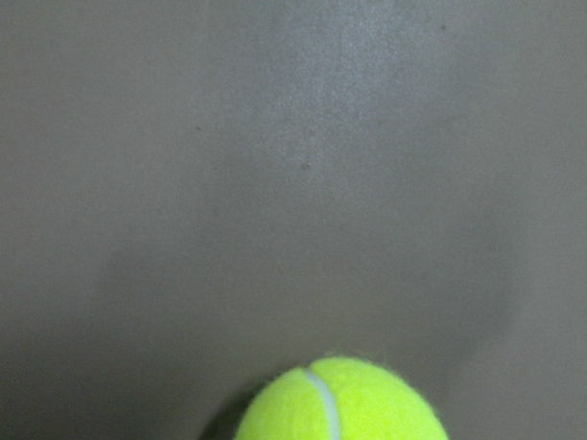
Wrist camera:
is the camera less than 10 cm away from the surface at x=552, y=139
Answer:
no
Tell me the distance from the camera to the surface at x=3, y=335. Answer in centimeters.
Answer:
The surface at x=3, y=335 lies at roughly 14.9 cm from the camera.
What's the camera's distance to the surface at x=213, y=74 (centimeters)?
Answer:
The camera sees the surface at x=213, y=74 at a depth of 16.2 cm.
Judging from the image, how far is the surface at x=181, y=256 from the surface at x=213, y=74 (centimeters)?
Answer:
distance from the surface at x=181, y=256 to the surface at x=213, y=74 is roughly 6.7 cm
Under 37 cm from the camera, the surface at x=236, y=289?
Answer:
yes
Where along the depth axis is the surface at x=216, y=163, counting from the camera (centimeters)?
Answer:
From the viewpoint of this photo, the surface at x=216, y=163 is 16.2 cm away.
